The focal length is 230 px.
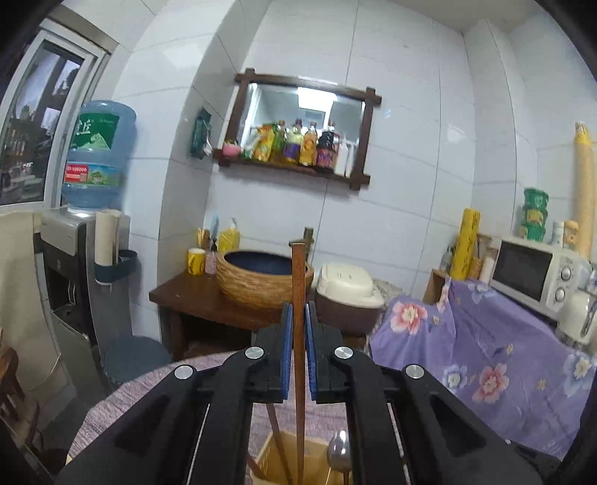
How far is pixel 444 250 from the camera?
3.726 ft

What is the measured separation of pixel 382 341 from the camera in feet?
2.304

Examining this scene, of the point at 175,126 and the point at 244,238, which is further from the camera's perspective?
the point at 244,238

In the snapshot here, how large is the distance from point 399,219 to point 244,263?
80.1 centimetres

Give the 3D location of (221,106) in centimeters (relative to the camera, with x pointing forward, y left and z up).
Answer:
(93.6, 38.6, 72.0)

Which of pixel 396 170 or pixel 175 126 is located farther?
pixel 396 170

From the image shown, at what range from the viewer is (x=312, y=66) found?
3.162 feet

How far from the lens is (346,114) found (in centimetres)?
102.8

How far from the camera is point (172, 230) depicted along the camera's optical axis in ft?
2.707

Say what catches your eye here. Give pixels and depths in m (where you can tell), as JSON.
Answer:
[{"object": "water dispenser", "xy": [75, 269]}, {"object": "brown wooden chopstick", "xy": [299, 336], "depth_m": 0.113}, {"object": "metal spoon", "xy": [340, 453]}, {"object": "microwave", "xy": [534, 272]}, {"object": "cream utensil holder", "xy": [274, 453]}]

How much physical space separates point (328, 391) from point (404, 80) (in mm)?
1497

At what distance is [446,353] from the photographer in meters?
0.723

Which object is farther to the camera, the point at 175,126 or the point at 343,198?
the point at 343,198

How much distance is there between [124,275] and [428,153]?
1.518 meters

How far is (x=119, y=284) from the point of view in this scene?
696 millimetres

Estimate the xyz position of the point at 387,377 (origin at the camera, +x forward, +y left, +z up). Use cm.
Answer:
(6.7, -3.1, -4.5)

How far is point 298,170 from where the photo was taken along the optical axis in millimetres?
1000

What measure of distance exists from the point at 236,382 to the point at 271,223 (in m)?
1.080
